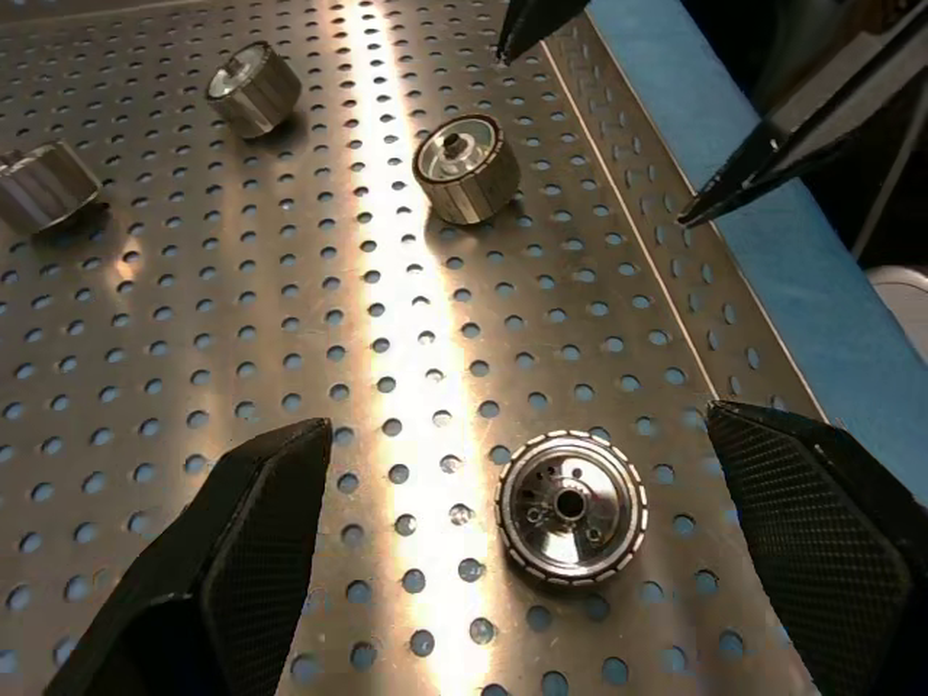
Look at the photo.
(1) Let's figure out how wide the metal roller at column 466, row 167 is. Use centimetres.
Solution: 3
